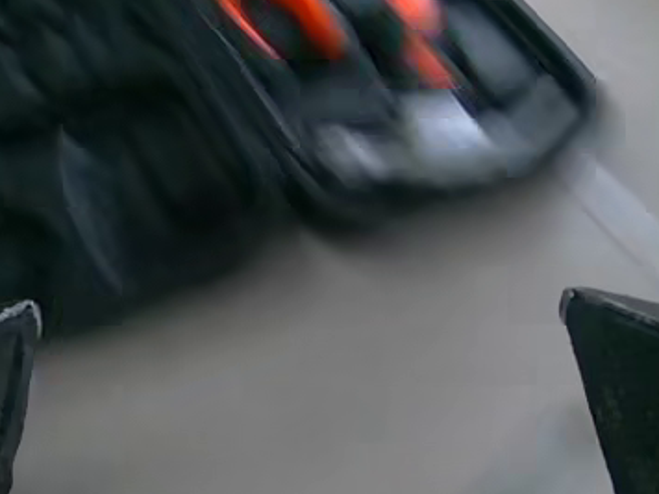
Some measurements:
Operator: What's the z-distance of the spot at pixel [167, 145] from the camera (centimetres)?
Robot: 27.1
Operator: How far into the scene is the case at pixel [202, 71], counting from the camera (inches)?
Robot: 11.0
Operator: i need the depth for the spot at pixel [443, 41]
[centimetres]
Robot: 30.6
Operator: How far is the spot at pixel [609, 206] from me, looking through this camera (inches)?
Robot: 11.2
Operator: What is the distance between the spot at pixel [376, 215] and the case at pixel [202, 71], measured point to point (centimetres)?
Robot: 8.9
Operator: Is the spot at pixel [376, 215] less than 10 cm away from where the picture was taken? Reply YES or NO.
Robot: NO
